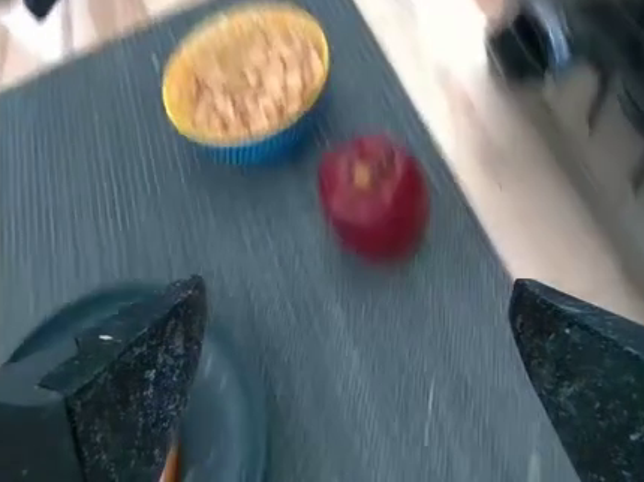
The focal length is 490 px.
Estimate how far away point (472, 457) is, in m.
0.255
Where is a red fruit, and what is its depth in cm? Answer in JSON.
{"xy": [375, 202], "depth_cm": 25.2}
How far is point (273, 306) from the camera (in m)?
0.318
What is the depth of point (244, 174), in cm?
37.1
